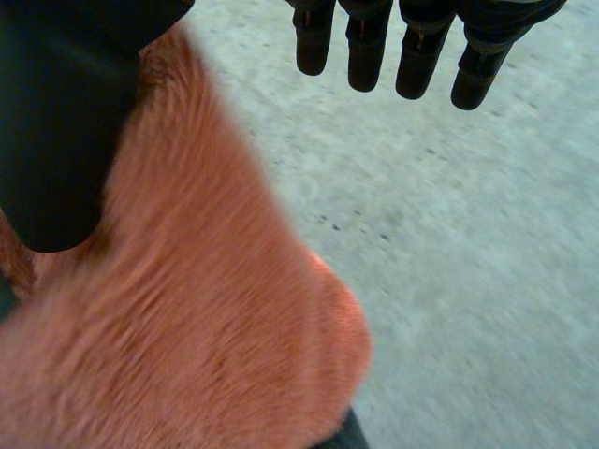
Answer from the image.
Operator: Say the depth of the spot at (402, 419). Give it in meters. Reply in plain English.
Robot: The camera sees the spot at (402, 419) at a depth of 0.554 m.
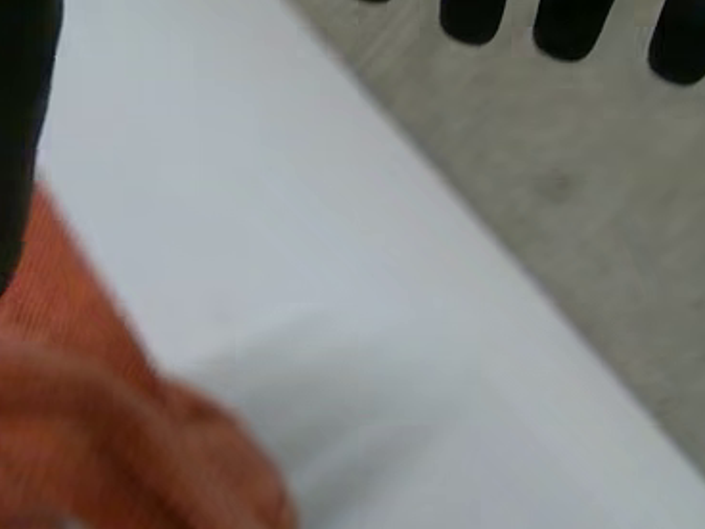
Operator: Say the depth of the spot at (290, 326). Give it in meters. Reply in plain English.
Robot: The camera sees the spot at (290, 326) at a depth of 0.396 m.
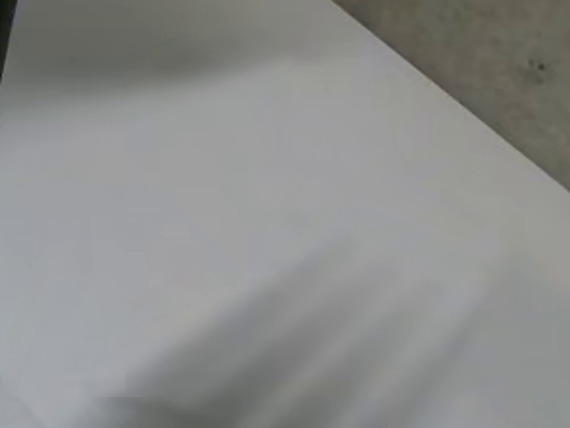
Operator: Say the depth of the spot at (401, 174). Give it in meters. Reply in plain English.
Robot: The camera sees the spot at (401, 174) at a depth of 0.547 m.
